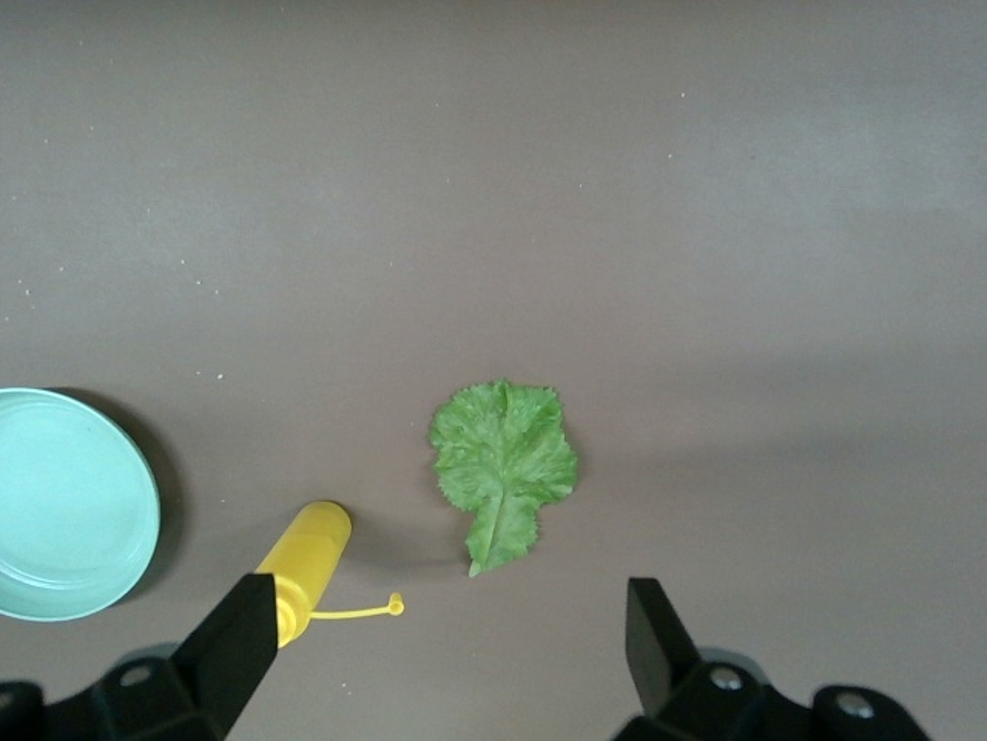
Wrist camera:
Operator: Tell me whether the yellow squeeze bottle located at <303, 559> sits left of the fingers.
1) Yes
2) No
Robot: 1) Yes
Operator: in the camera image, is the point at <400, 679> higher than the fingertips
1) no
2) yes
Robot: 1) no
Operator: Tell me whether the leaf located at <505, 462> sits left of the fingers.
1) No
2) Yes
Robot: 1) No
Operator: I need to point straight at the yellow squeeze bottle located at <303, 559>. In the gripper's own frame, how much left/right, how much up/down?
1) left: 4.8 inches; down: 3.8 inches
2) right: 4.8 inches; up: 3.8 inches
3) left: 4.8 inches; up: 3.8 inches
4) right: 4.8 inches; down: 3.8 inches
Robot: 1) left: 4.8 inches; down: 3.8 inches
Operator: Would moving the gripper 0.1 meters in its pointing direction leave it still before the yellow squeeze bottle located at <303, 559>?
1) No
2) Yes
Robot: 2) Yes
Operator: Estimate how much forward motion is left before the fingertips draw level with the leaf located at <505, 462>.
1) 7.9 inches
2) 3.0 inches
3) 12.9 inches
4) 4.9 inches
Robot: 3) 12.9 inches
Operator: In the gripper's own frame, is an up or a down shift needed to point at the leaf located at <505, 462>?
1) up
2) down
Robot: 2) down
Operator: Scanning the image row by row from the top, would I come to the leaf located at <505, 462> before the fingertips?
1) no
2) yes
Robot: 2) yes
